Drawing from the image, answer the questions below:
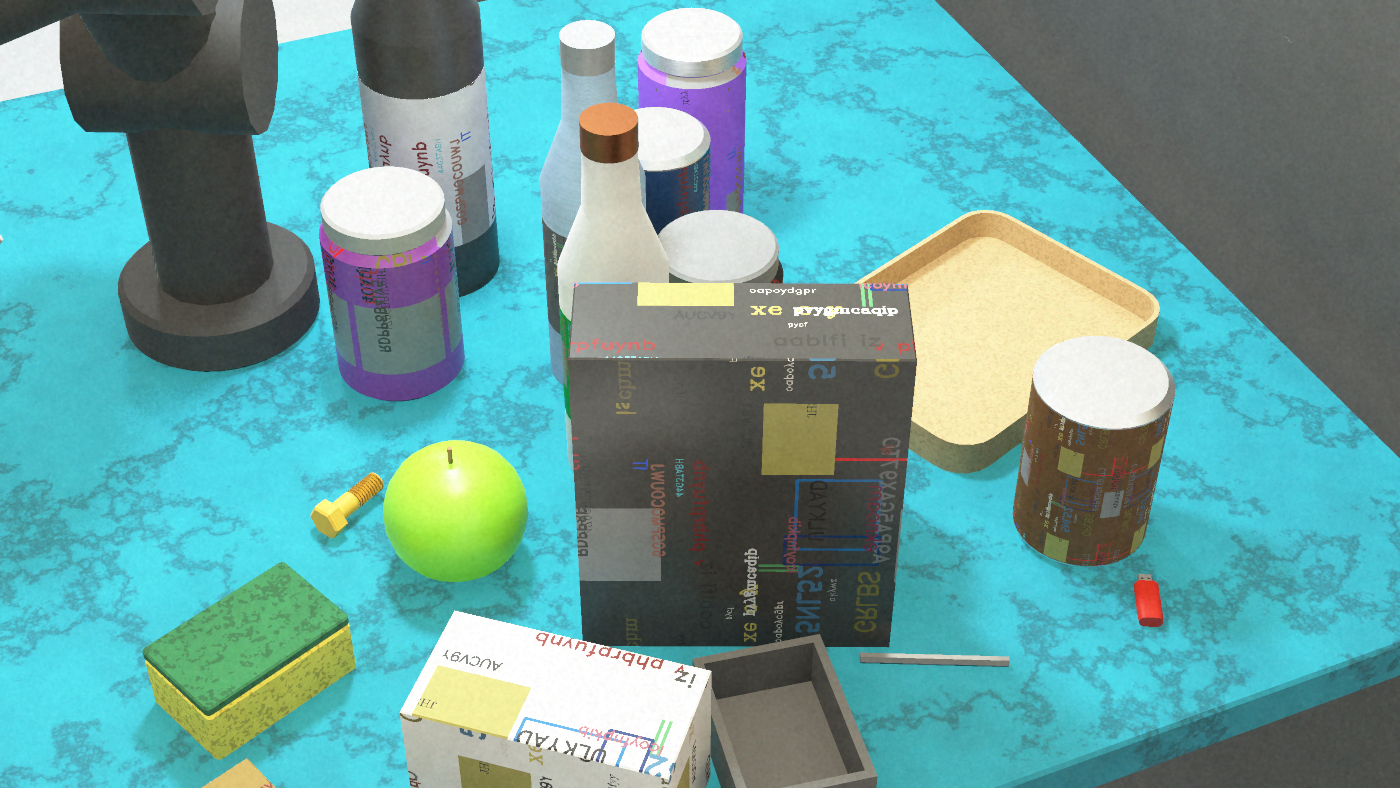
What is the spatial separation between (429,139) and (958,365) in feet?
1.139

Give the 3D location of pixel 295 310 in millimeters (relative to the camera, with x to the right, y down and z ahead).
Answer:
(-247, -51, 1219)

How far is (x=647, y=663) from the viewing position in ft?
3.068

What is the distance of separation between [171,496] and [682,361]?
1.212 ft

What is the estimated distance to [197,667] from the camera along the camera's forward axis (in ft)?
3.230

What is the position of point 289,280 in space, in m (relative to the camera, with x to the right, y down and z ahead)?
(-0.252, -0.070, 1.228)

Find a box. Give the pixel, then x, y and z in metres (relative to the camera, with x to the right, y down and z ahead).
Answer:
(739, 460), at (0.019, 0.032, 0.961)

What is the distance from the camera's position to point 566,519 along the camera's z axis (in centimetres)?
112.1

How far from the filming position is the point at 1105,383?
41.02 inches

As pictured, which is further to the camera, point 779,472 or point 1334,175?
point 1334,175

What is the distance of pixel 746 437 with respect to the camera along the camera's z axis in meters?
0.951

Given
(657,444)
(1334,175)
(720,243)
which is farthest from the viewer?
(1334,175)

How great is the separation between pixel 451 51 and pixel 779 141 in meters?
0.319

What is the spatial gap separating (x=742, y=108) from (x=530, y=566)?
34.7 cm

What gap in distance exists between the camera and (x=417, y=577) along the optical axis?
1087 millimetres

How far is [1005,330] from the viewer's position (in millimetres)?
1244

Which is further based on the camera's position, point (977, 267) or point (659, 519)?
point (977, 267)

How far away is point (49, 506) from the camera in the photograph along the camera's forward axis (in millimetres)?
1127
